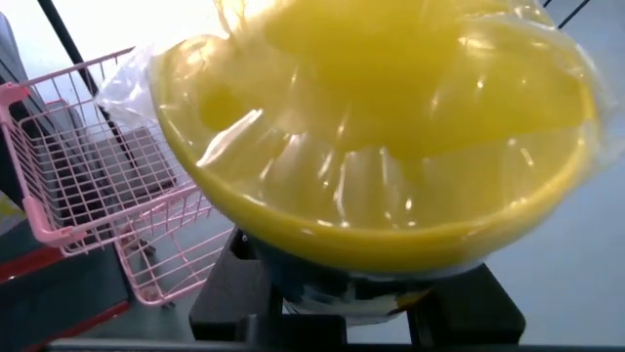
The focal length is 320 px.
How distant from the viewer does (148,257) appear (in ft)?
3.608

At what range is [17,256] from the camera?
1.994 ft

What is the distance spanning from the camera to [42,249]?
0.624m

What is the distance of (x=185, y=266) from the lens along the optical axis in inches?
43.59

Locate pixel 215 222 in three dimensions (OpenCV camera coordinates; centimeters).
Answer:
(-36.9, 17.8, 124.4)

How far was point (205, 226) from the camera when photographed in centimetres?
122.4

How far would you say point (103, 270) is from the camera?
973mm

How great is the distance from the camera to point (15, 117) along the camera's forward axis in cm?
56.4

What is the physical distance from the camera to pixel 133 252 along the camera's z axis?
41.16 inches

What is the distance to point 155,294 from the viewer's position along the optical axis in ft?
3.254

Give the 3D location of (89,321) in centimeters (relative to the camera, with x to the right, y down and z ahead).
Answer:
(-63.5, 41.5, 92.1)
